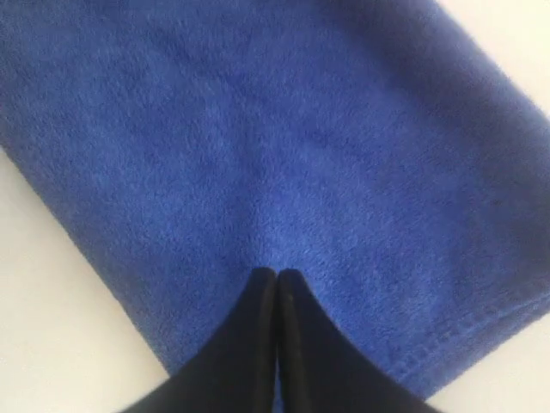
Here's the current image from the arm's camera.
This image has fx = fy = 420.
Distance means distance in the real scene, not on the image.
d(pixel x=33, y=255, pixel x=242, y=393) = 131 mm
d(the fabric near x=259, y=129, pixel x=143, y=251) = 61 mm
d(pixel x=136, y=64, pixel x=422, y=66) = 108 mm
